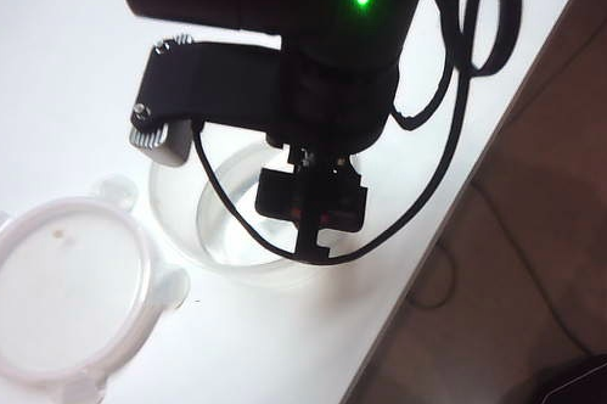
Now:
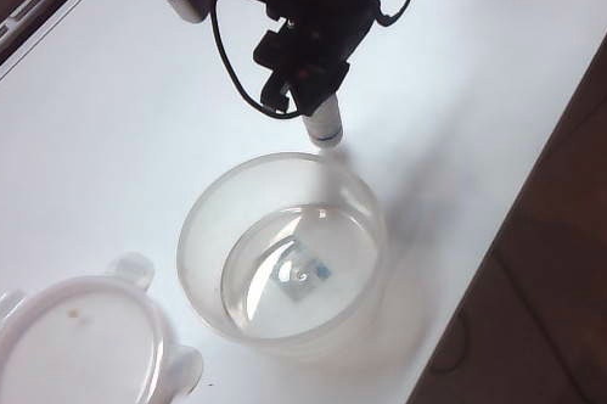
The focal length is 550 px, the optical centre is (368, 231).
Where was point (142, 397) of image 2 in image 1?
[131, 312]
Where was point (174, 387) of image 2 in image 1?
[162, 302]
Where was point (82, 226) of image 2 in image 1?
[63, 149]
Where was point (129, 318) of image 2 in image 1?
[114, 237]
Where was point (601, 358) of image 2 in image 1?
[583, 293]
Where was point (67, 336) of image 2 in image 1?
[53, 255]
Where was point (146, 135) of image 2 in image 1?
[125, 56]
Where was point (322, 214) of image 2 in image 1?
hidden
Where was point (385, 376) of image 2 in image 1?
[367, 290]
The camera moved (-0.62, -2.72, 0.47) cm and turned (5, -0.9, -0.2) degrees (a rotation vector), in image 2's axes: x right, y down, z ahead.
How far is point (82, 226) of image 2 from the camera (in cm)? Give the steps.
Same point in image 1: (63, 149)
Lens distortion: small
Without the rotation = (63, 149) rotated by (-5, 0.9, 0.2) degrees = (77, 197)
Shift in y = 197 - 226 = -29 px
Pixels from centre = 197 - 231 = -34 px
Depth = (focal length * move down - pixels from centre * move ahead) / shift = (550 * (-2.72) - (-34) * 0.47) / (-29) = (-1496 - (-15.98)) / (-29) = -1480.02 / (-29) = 51.0 cm
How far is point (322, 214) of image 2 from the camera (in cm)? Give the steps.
Same point in image 1: hidden, so can't triangulate
Estimated depth: about 49.6 cm
